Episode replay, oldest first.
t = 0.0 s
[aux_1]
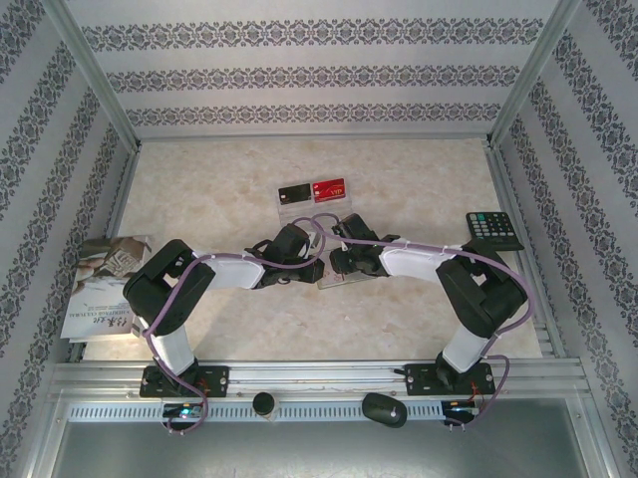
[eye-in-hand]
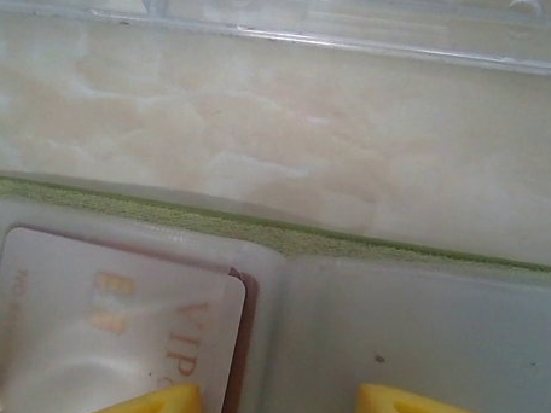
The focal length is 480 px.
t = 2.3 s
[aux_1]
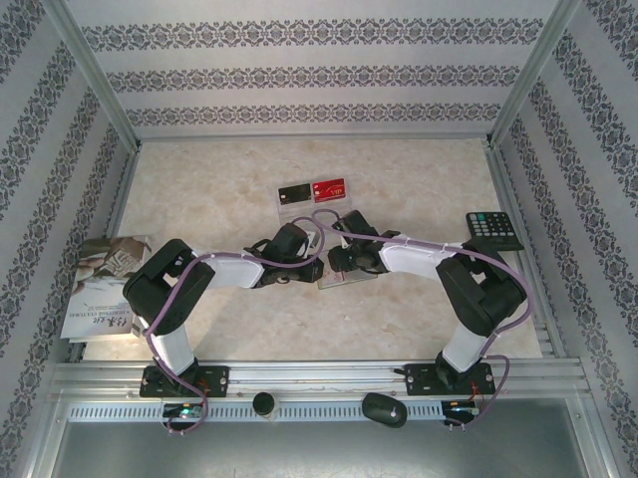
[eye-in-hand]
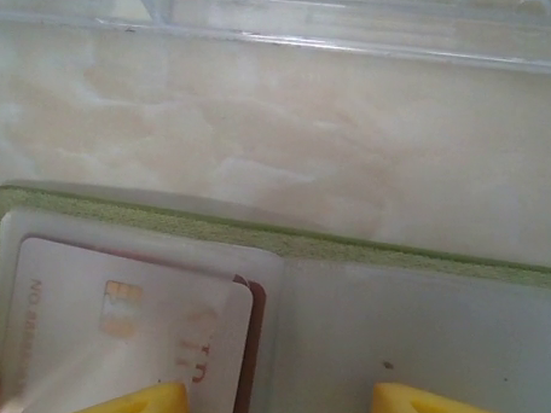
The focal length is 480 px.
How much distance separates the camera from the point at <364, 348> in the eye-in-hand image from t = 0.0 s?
10.0 cm.
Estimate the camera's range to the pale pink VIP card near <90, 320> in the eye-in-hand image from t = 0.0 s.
10.6 cm.
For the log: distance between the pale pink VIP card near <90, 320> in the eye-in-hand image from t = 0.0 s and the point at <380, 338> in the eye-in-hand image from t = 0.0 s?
6.5 cm.
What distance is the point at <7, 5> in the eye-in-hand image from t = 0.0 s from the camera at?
11.7 cm.
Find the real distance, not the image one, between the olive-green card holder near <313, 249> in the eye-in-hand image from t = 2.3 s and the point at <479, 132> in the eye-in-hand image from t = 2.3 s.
4.3 cm.
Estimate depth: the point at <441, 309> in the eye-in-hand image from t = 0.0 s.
9.9 cm.
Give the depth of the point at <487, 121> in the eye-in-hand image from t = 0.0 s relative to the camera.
10.2 cm.
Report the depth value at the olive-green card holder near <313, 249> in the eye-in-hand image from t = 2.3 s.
10.4 cm.
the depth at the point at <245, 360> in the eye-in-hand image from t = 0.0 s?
10.2 cm.
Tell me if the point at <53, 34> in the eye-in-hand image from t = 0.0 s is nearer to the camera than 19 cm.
Yes.
